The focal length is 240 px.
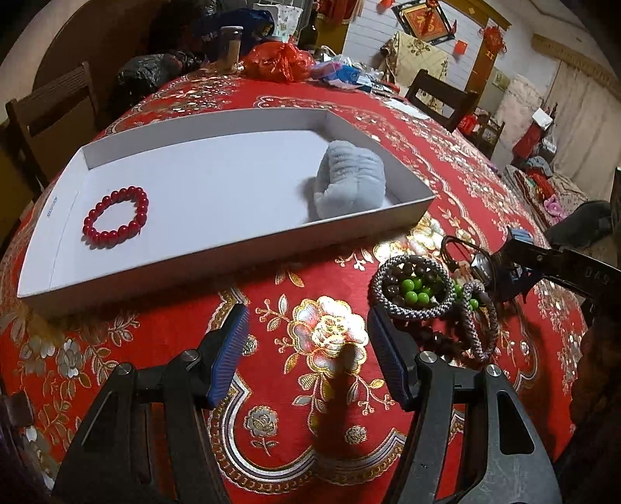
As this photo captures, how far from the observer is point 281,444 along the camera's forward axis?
8.8cm

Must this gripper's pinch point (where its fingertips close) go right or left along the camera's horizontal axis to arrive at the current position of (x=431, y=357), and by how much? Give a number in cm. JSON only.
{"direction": "right", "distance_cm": 4.6}

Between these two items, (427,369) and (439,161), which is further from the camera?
(439,161)

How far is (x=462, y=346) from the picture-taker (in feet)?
0.422

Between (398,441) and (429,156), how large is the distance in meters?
0.410

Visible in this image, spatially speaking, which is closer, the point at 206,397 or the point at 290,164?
the point at 206,397

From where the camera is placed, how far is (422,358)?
0.073 m

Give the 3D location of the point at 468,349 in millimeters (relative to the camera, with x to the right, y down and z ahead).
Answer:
(119, 71, 136)

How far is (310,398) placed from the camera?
0.107 meters

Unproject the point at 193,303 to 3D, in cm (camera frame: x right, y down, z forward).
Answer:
(-6.7, 2.9, 12.8)

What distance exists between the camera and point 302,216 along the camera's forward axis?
0.188 m

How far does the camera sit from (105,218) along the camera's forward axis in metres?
0.150

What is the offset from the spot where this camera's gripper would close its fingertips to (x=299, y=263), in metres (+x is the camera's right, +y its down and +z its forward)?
(-0.005, -0.028, 0.030)

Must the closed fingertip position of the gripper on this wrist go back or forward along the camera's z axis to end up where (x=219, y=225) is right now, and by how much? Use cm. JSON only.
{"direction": "forward", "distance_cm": 3.6}

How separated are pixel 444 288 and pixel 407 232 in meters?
0.072

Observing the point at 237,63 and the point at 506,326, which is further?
the point at 237,63

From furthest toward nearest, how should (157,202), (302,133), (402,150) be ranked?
(402,150), (302,133), (157,202)

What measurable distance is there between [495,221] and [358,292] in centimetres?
27.7

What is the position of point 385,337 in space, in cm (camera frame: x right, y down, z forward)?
(3.2, 3.5, 9.0)

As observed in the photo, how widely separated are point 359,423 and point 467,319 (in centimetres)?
9.8

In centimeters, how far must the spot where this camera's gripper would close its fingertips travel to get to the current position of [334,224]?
5.8

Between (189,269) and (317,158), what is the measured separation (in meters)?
0.194

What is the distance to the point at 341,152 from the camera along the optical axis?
187 mm

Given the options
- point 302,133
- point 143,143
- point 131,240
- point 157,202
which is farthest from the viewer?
point 302,133

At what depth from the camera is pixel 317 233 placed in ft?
0.485

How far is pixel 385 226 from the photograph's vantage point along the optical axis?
18.6cm

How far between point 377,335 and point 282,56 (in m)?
0.745
